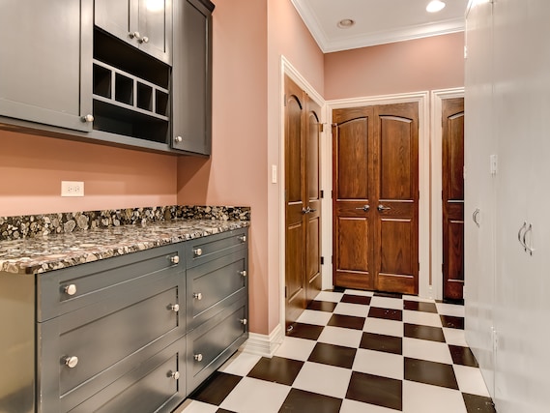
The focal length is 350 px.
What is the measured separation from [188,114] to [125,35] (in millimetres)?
613

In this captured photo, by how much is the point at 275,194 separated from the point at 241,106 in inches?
26.2

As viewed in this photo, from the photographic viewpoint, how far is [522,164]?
1334mm

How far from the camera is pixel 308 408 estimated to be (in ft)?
5.86

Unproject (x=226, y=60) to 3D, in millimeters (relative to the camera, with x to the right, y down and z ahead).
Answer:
(-346, -1043, 2486)

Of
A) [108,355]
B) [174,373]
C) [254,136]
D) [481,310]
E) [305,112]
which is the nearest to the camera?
[108,355]

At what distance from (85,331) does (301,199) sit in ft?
7.13

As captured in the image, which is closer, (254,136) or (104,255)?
(104,255)

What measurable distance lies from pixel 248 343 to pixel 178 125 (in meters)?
1.55

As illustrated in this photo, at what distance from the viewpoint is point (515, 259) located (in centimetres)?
142

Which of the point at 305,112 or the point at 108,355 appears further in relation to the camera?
the point at 305,112

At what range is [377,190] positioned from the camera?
3782 millimetres

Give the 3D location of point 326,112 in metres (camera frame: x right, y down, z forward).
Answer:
(0.58, -1.06, 3.95)

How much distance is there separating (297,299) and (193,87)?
191cm

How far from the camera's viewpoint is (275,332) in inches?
98.1

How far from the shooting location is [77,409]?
3.91 feet

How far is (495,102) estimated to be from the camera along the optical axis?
5.63 feet

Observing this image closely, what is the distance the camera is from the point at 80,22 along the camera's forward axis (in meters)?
1.56

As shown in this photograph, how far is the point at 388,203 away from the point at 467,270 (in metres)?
1.38

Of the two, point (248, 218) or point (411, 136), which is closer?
point (248, 218)

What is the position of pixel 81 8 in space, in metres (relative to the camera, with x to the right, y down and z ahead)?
(-0.87, -0.89, 1.55)

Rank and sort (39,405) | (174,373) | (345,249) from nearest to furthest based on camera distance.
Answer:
1. (39,405)
2. (174,373)
3. (345,249)

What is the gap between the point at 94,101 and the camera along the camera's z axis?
6.05 feet
